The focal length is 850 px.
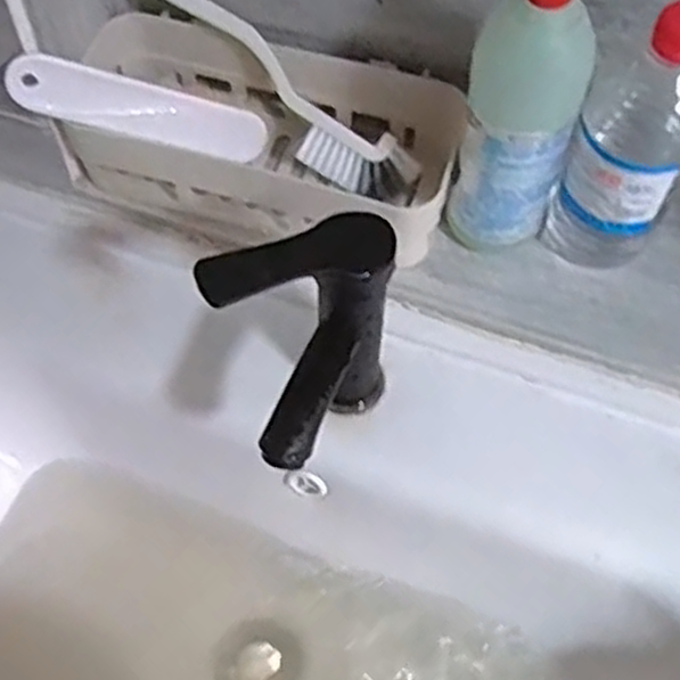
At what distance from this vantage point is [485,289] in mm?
562

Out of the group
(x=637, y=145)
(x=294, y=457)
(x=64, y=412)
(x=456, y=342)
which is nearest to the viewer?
(x=294, y=457)

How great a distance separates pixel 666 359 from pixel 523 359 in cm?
8.8

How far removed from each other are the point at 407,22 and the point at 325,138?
0.298ft

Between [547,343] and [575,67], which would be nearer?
[575,67]

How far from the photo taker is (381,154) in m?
0.578

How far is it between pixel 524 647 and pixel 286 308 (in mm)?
280

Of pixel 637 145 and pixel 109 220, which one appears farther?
pixel 109 220

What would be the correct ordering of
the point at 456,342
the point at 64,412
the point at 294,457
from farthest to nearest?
the point at 64,412 > the point at 456,342 > the point at 294,457

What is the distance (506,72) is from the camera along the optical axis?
446mm

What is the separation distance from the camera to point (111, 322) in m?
0.608

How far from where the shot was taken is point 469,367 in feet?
1.816

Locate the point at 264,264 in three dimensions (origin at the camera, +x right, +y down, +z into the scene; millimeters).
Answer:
(-37, -36, 412)

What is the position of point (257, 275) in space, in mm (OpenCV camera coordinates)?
(-40, -31, 409)

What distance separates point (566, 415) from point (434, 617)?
168 mm

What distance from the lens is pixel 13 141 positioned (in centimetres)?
61.1

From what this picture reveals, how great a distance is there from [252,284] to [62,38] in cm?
27.3

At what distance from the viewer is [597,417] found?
539mm

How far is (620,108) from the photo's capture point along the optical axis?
0.497m

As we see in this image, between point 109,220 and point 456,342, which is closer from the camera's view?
point 456,342

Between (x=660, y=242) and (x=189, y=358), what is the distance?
0.331 meters

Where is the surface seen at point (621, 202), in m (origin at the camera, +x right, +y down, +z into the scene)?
(0.161, -0.079, 0.490)

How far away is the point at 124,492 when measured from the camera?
2.045 ft
